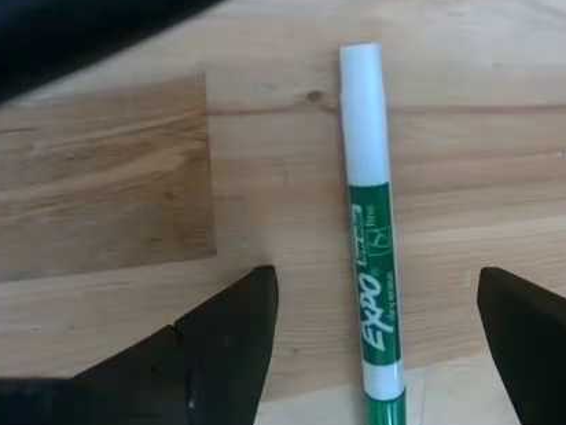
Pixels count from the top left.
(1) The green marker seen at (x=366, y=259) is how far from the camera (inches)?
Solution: Roughly 3.7 in.
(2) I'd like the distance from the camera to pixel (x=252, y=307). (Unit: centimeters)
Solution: Approximately 8.6 cm.
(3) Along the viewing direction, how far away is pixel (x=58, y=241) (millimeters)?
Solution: 88 mm, roughly.
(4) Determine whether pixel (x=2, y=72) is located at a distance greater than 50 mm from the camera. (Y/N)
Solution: Y
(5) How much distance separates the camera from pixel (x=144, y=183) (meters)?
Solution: It's 0.088 m away.
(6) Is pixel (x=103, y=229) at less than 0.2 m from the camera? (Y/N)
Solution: Y
